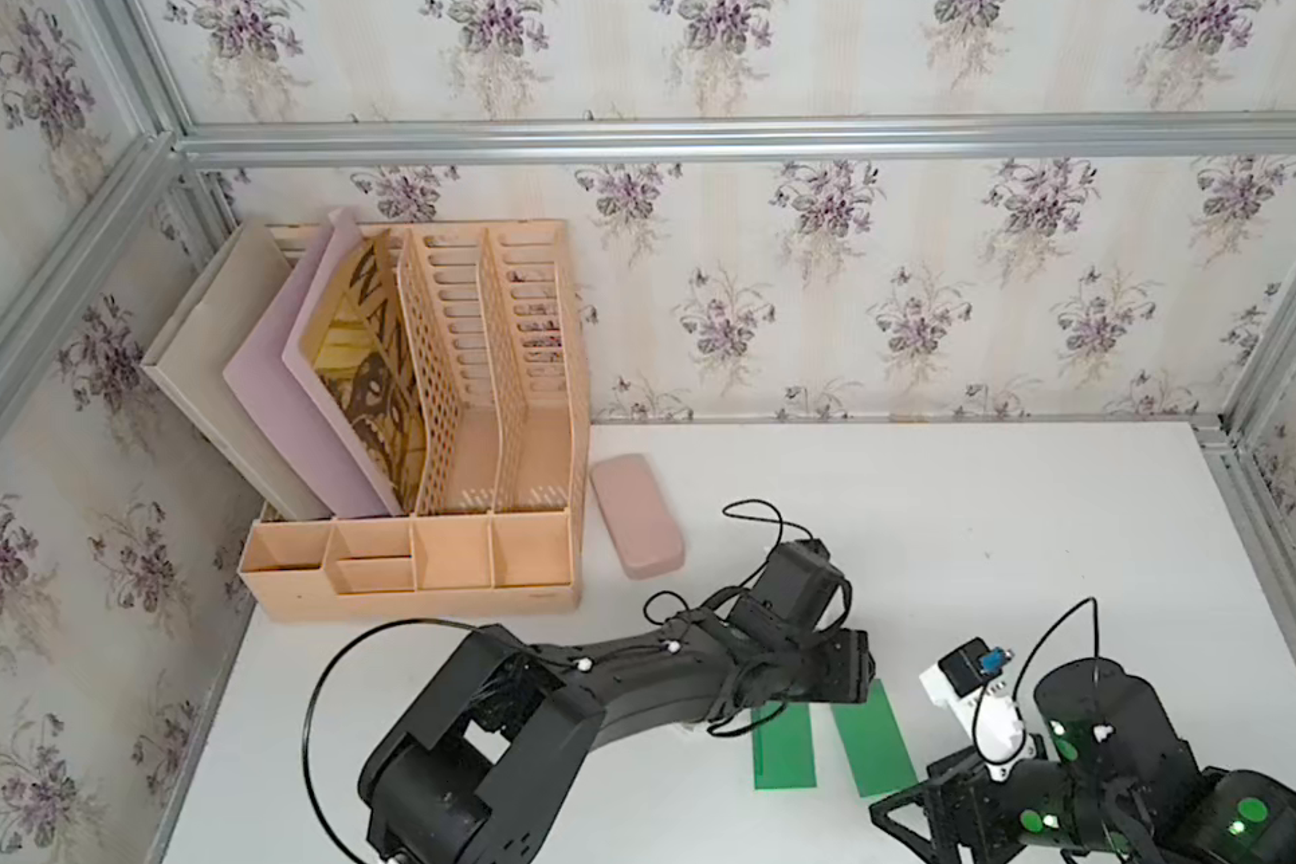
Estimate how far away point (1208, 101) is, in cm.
97.3
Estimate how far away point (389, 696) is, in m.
0.55
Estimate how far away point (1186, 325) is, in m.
1.18
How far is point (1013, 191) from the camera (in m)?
1.05
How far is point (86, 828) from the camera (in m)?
0.85
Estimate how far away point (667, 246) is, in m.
1.10
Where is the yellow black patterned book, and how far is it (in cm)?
(360, 345), 100.0 cm
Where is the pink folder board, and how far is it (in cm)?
(273, 358), 86.9 cm
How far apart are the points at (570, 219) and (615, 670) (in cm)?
63.2
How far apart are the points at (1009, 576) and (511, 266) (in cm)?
65.3
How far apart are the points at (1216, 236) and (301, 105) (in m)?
0.97
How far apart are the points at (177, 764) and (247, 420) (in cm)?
36.4
